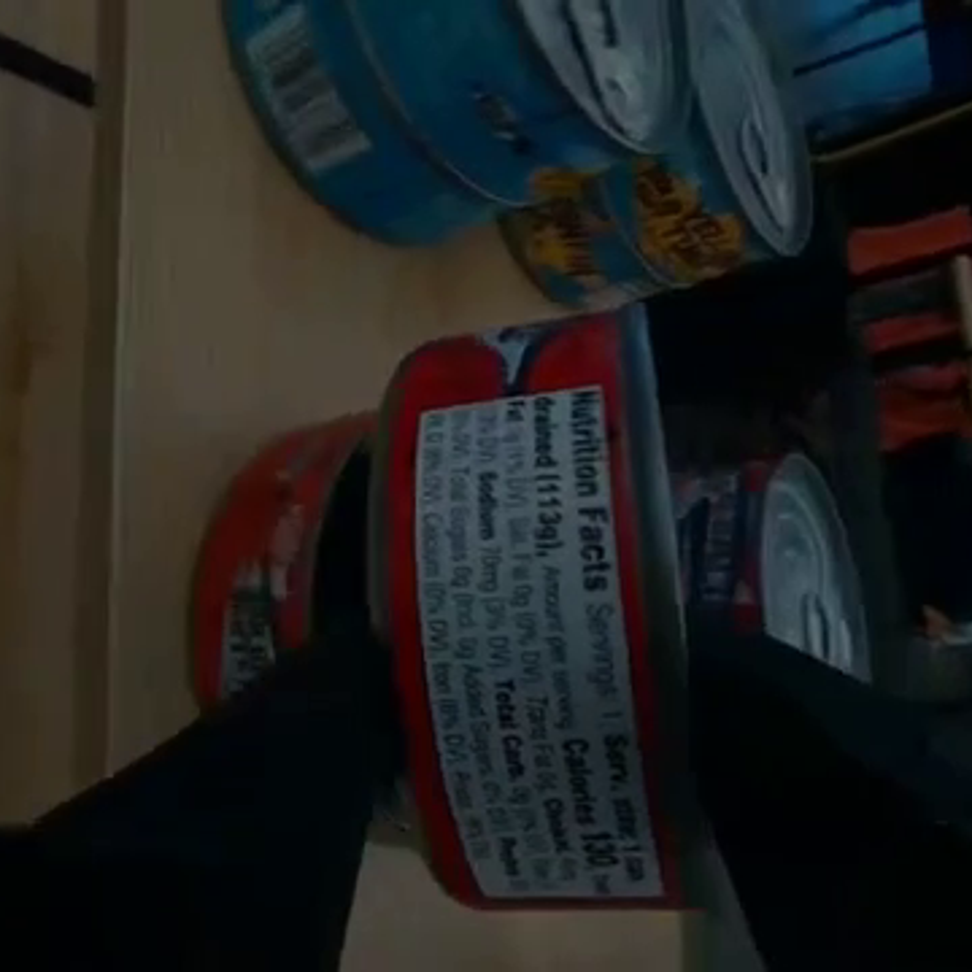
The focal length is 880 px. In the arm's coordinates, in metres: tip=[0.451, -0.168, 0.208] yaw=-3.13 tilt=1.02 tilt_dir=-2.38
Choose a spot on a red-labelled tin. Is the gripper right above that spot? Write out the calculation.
Red-labelled tin: pixel (525, 544)
Spot straight below the gripper: (195, 662)
Gap right in the picture ≈ -0.019 m (as if seen from straight overhead; perspective puts the point's pixel right of the landing spot)
Gap up in the picture ≈ 0.008 m
Picture right, in the arm's axes = (cos(yaw), sin(yaw)) = (cos(-3.13), sin(-3.13)) = (-1.000, -0.012)
Picture up, in the arm's axes = (-sin(yaw), cos(yaw)) = (0.012, -1.000)
Move = gap right · picture right + gap up · picture up = -0.019 · (-1.000, -0.012) + 0.008 · (0.012, -1.000) = (0.019, -0.008) m
Goal = tip + move = (0.451, -0.168) + (0.019, -0.008) = (0.470, -0.176) m
Length of the move = √(0.019² + (-0.008)²) = 0.021 m
Lined up (within 0.02 m)? 0.021 ≥ 0.02, so no
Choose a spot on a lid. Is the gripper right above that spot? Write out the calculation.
Lid: pixel (751, 122)
Spot straight below the gripper: (195, 662)
Gap right in the picture ≈ 0.123 m
Gap up in the picture ≈ 0.152 m
Picture right, in the arm's axes = (cos(yaw), sin(yaw)) = (cos(-3.13), sin(-3.13)) = (-1.000, -0.012)
Picture up, in the arm's axes = (-sin(yaw), cos(yaw)) = (0.012, -1.000)
Move = gap right · picture right + gap up · picture up = 0.123 · (-1.000, -0.012) + 0.152 · (0.012, -1.000) = (-0.121, -0.153) m
Goal = tip + move = (0.451, -0.168) + (-0.121, -0.153) = (0.330, -0.321) m
Length of the move = √((-0.121)² + (-0.153)²) = 0.195 m
Lined up (within 0.02 m)? 0.195 ≥ 0.02, so no
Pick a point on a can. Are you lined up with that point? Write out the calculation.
Can: pixel (427, 98)
Spot straight below the gripper: (195, 662)
Gap right in the picture ≈ 0.013 m
Gap up in the picture ≈ 0.103 m
Picture right, in the arm's axes = (cos(yaw), sin(yaw)) = (cos(-3.13), sin(-3.13)) = (-1.000, -0.012)
Picture up, in the arm's axes = (-sin(yaw), cos(yaw)) = (0.012, -1.000)
Move = gap right · picture right + gap up · picture up = 0.013 · (-1.000, -0.012) + 0.103 · (0.012, -1.000) = (-0.012, -0.103) m
Goal = tip + move = (0.451, -0.168) + (-0.012, -0.103) = (0.439, -0.271) m
Length of the move = √((-0.012)² + (-0.103)²) = 0.104 m
Lined up (within 0.02 m)? 0.104 ≥ 0.02, so no
